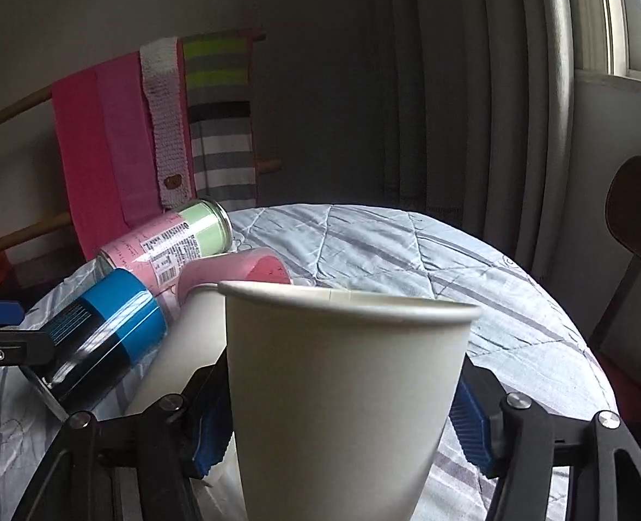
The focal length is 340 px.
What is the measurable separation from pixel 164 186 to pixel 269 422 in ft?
3.47

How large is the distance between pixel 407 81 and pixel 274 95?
55.6cm

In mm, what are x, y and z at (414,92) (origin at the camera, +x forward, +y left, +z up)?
(932, -288, 526)

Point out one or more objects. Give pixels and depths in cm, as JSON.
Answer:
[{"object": "white paper cup", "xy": [343, 424], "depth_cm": 6.4}]

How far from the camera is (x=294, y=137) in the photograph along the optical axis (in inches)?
51.59

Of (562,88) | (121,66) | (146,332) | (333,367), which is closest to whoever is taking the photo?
(333,367)

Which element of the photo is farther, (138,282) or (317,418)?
(138,282)

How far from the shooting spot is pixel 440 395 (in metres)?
0.07

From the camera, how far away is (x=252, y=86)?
0.96m

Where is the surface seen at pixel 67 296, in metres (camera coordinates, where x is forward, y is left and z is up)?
(0.308, 0.295, -0.043)

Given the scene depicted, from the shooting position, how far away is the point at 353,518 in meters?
0.07

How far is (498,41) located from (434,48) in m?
0.29

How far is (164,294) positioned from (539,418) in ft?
1.01

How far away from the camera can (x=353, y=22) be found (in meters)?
1.16

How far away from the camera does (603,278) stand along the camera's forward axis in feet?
1.71

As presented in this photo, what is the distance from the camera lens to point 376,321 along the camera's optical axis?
0.06 m

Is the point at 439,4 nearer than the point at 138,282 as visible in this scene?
No

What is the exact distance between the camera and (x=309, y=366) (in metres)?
0.07
